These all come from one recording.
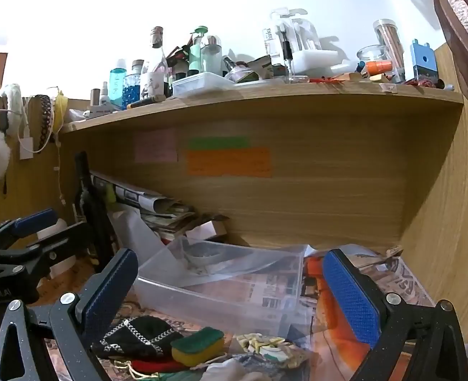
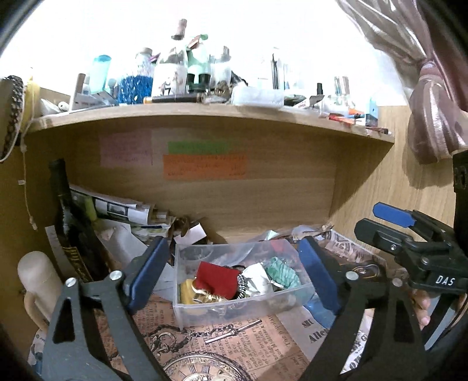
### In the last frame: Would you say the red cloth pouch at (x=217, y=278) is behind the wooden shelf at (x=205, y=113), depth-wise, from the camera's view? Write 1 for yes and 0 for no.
1

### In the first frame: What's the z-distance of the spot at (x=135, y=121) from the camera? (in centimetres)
around 36.3 cm

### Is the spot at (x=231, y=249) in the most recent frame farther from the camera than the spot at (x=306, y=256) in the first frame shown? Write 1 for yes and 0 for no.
0

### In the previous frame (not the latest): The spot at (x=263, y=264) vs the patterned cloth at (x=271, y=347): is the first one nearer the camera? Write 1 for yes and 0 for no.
0

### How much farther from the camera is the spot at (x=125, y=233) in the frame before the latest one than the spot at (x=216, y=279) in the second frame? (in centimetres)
14.5 cm

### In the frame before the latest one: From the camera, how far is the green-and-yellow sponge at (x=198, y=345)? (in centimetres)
around 20.6 cm

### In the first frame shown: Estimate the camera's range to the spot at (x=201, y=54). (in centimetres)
around 36.6 cm

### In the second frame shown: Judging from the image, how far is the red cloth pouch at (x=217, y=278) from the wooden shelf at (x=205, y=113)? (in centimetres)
around 26.5 cm

